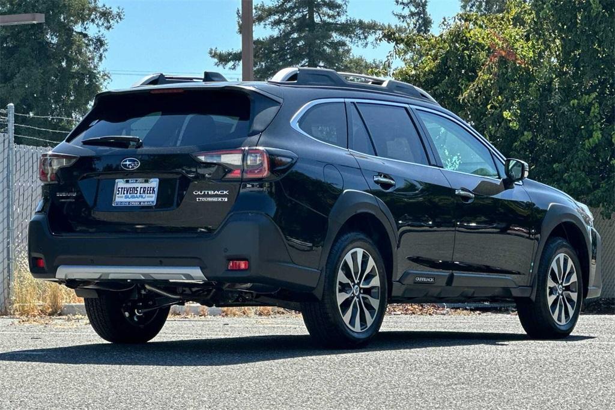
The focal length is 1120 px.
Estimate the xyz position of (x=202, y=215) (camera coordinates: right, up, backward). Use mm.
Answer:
(-674, -68, -7211)

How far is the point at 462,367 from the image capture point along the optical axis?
693cm

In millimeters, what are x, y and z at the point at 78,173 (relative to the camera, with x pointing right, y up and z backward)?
(-1576, 217, -7715)

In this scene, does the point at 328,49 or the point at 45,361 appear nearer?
the point at 45,361

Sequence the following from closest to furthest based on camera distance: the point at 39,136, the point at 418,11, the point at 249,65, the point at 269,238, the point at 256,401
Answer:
the point at 256,401 → the point at 269,238 → the point at 249,65 → the point at 39,136 → the point at 418,11

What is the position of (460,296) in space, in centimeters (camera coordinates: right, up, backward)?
(123, -73, -903)

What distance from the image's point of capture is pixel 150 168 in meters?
7.41

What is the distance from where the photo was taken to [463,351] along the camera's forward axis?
7.89m

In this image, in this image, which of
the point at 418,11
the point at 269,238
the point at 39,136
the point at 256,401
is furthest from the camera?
the point at 418,11

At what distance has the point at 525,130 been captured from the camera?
70.9ft

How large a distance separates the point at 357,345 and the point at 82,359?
1.90 metres

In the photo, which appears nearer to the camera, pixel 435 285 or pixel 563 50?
pixel 435 285

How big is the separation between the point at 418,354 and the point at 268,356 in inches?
40.7

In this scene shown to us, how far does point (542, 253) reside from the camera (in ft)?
31.7

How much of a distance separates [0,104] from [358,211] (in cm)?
5119

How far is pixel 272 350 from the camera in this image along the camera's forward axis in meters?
7.96

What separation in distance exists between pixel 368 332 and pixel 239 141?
5.66 ft

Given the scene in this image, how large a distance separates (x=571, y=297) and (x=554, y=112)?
469 inches

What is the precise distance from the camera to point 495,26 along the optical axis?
83.9ft

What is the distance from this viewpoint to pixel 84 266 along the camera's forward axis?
753cm

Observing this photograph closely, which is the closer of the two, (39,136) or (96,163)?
(96,163)

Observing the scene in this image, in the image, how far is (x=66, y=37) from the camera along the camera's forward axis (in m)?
58.5

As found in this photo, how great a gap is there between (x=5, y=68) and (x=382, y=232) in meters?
50.6
